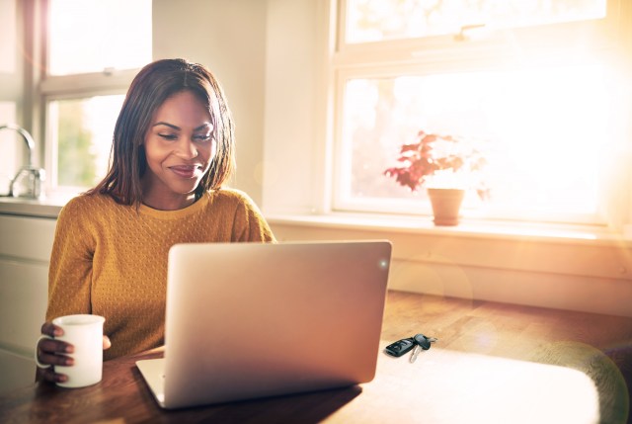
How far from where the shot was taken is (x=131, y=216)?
52.2 inches

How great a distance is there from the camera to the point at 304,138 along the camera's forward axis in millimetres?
2283

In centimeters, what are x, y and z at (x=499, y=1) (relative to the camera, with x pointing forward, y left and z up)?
(202, -66, 75)

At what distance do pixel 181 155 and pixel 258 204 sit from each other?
1.10m

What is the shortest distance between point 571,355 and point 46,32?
10.5ft

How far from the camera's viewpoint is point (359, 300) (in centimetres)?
82

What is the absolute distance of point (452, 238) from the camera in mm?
1780

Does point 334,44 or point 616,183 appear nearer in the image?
point 616,183

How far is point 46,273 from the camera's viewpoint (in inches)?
93.0

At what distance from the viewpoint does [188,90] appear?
1.30 m

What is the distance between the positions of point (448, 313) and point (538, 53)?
993 mm

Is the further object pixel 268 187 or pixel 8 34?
pixel 8 34

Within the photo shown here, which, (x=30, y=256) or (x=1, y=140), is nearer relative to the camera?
(x=30, y=256)

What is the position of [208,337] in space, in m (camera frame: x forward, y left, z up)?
(0.73, 0.14, -0.16)

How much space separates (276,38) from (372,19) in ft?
1.30

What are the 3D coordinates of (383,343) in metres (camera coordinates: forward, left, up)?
(1.14, -0.14, -0.27)

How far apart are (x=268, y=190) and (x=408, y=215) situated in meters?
0.60

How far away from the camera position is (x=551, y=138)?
1.97 meters

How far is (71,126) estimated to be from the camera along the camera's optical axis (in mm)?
3164

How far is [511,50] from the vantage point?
1938mm

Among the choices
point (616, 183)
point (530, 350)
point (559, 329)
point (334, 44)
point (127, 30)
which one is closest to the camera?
point (530, 350)

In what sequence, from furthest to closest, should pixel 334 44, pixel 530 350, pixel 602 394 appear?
1. pixel 334 44
2. pixel 530 350
3. pixel 602 394

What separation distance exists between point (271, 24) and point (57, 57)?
5.15ft
